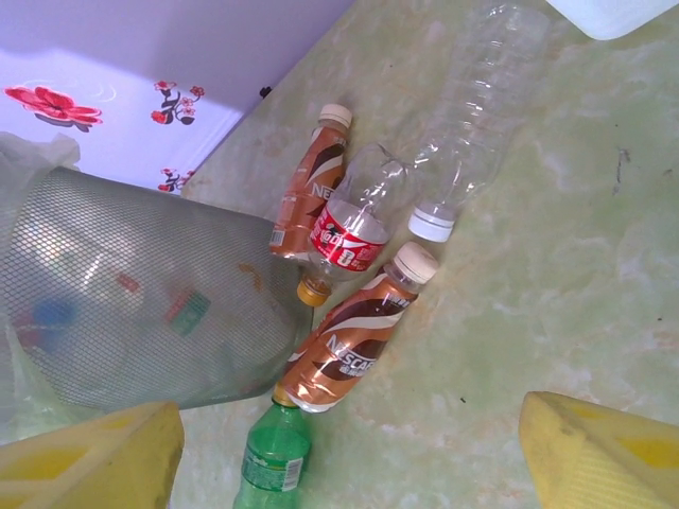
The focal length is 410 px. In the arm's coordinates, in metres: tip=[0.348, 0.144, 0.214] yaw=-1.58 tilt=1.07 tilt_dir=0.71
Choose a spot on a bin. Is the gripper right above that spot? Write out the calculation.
Bin: pixel (139, 298)
Where the gripper would land: (645, 385)
Gap right in the image ≈ -0.286 m
Gap up in the image ≈ 0.073 m
Image right, in the arm's axes = (cos(yaw), sin(yaw)) = (cos(-1.58), sin(-1.58)) = (-0.009, -1.000)
Image up, in the arm's axes = (-sin(yaw), cos(yaw)) = (1.000, -0.009)
Move = gap right × image right + gap up × image up = -0.286 × (-0.009, -1.000) + 0.073 × (1.000, -0.009) = (0.076, 0.285) m
Goal = tip + move = (0.348, 0.144) + (0.076, 0.285) = (0.424, 0.429) m
Length of the move = √(0.076² + 0.285²) = 0.295 m
Lined up (within 0.02 m)? 0.295 ≥ 0.02, so no
